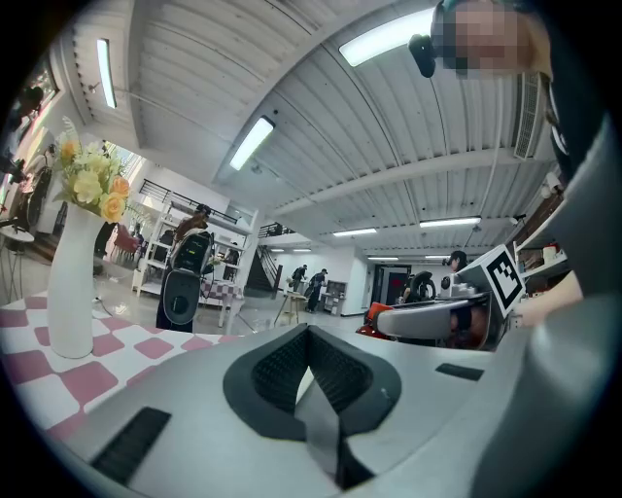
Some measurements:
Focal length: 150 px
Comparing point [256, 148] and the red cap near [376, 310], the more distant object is point [256, 148].
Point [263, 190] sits 3.36 m from the camera.
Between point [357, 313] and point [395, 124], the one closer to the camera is point [395, 124].
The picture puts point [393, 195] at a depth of 2.62 m.
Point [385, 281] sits 5.18 m from the camera.
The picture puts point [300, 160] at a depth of 2.30 m.
